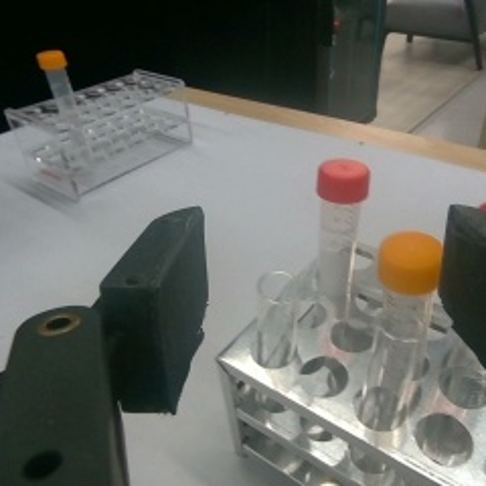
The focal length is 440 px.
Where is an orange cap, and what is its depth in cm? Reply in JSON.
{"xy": [412, 248], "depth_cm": 14.0}
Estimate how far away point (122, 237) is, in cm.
36.8
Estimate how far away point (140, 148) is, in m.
0.498
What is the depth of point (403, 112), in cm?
247.9
